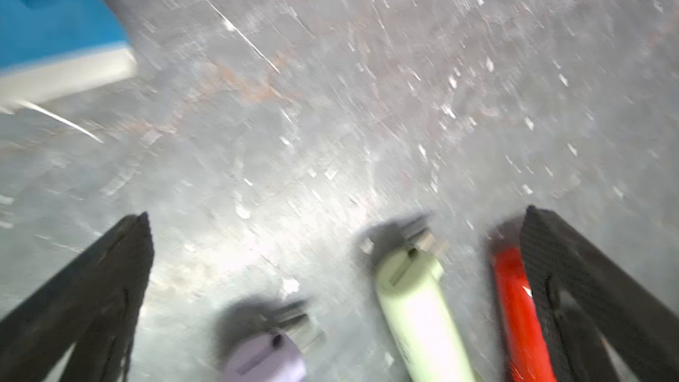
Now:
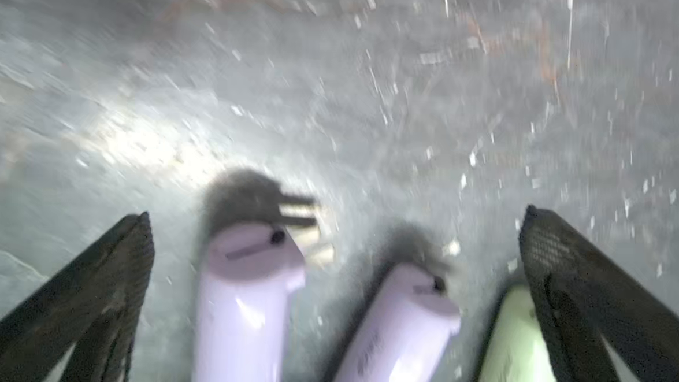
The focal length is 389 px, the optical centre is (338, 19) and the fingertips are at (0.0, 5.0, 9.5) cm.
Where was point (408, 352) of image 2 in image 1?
out of view
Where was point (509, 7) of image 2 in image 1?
[166, 82]
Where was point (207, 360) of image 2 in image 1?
out of view
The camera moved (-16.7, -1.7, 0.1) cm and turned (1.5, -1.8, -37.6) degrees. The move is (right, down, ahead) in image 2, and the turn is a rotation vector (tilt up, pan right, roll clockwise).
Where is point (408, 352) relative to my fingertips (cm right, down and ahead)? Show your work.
In image 1: out of view, so can't triangulate
Estimated depth ≈ 17.5 cm
Right of the camera ≈ 3.2 cm
Down from the camera ≈ 14.1 cm
From the fingertips = (right, down, depth) - fingertips = (3.2, 14.1, 17.5) - (0.0, 5.0, 9.5) = (3.2, 9.1, 8.0) cm
If I closed now, would that point be between the fingertips? no
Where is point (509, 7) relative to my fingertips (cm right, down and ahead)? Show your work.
In image 1: (166, 82)
Lens distortion: small
Without the rotation = (166, 82) rotated by (-1.5, 1.8, 37.6) degrees = (174, -22)
Parallax in x = 174 - 509 = -335 px
Pixels from centre = 174 - 338 = -164 px
Depth = (focal length × move right - pixels from centre × move ahead) / parallax = (389 × (-16.7) - (-164) × 0.1) / (-335) = (-6496.3 - (-16.4)) / (-335) = -6479.9 / (-335) = 19.3 cm
Right of the camera = (x - centre x) × depth / focal length = (509 - 338) × 19.3 / 389 = 8.5 cm
Down from the camera = (y - centre y) × depth / focal length = (7 - 19) × 19.3 / 389 = -0.6 cm
From the fingertips = (right, down, depth) - fingertips = (8.5, -0.6, 19.3) - (0.0, 5.0, 9.5) = (8.5, -5.6, 9.8) cm
If I closed now, would that point be between the fingertips? no
